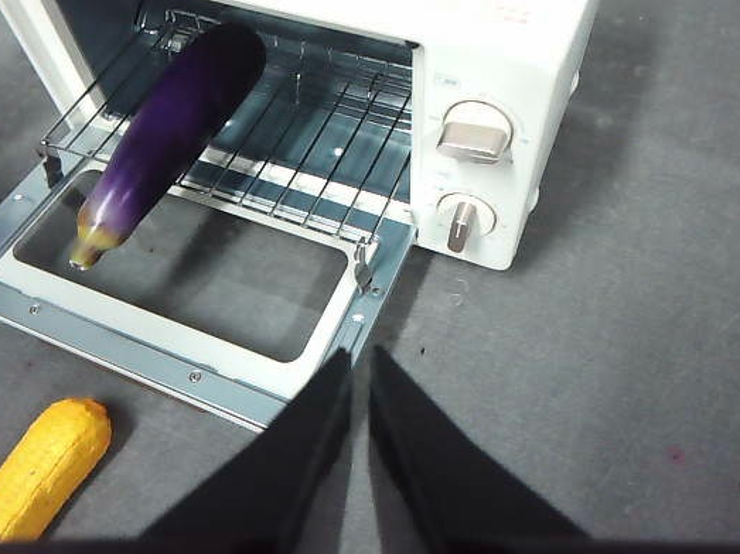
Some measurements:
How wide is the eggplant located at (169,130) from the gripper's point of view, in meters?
I'd estimate 0.05 m.

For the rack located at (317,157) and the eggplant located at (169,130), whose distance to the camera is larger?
It would be the rack.

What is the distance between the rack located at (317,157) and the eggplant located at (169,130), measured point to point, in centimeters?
13 cm or so.

